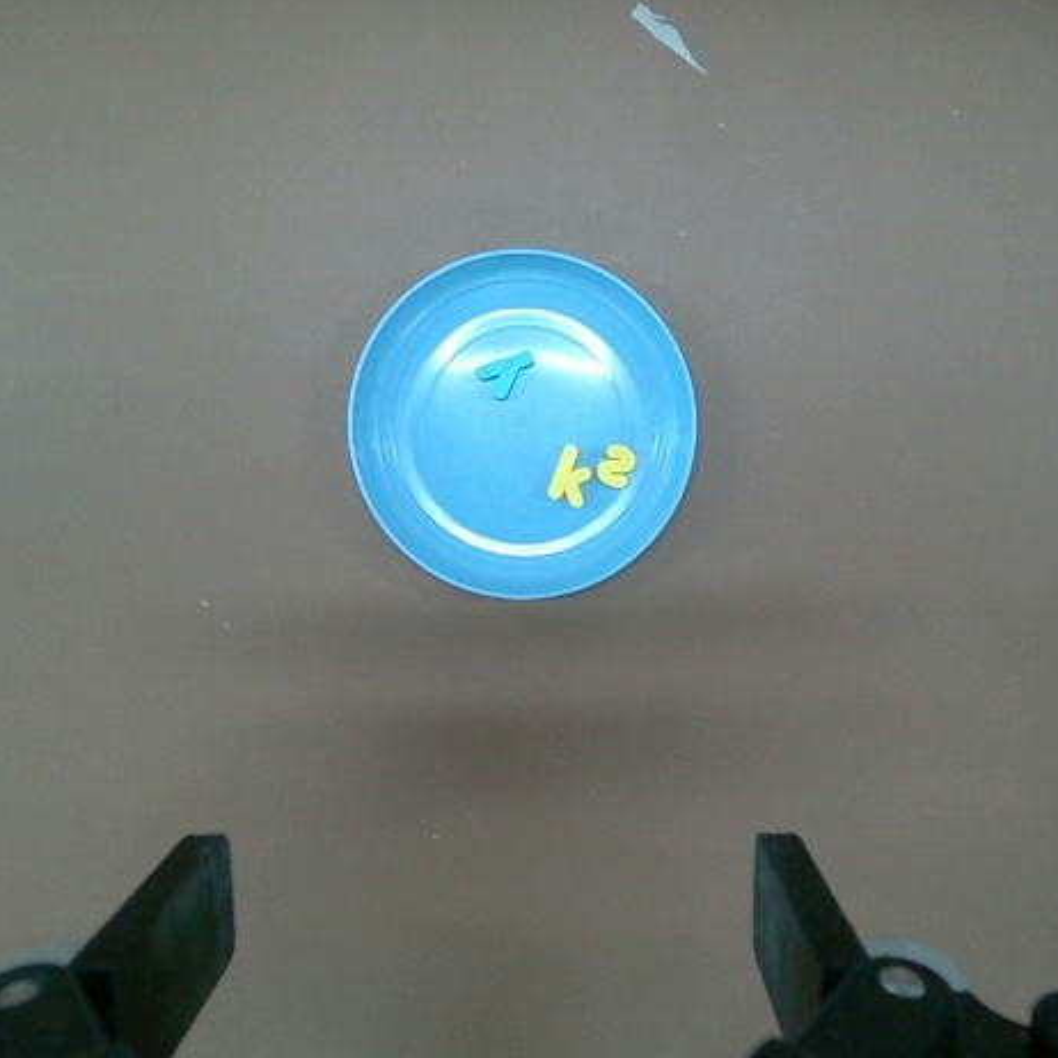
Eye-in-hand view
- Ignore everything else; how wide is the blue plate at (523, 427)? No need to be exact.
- The blue plate at (523, 427) is approximately 20cm in width.
